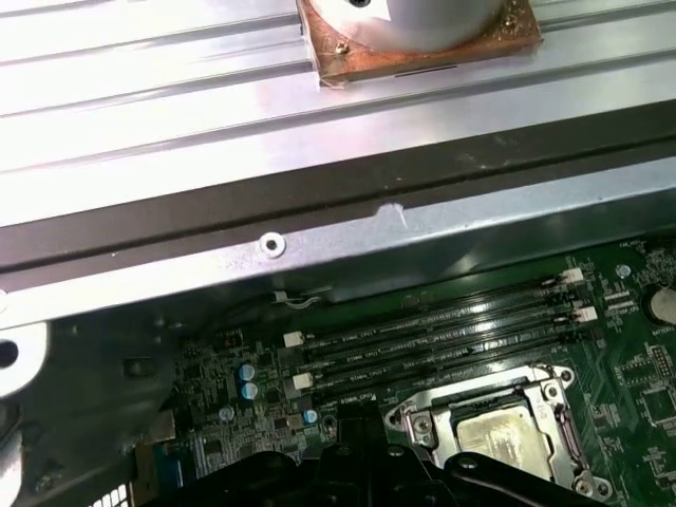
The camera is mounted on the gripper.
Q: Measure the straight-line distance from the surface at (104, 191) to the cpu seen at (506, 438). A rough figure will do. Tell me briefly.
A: Somewhere around 27 cm.
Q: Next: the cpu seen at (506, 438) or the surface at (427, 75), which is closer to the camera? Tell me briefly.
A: The cpu seen at (506, 438) is closer.
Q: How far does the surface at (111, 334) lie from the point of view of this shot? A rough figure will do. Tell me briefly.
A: Close to 12 cm.
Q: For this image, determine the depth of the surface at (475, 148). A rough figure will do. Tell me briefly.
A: Roughly 8 cm.
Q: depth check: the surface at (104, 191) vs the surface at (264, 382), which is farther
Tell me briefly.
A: The surface at (104, 191) is the farther one.
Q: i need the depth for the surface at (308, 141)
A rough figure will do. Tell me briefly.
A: Roughly 27 cm from the viewpoint.
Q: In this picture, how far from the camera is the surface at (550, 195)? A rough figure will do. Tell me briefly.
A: About 8 cm from the camera.
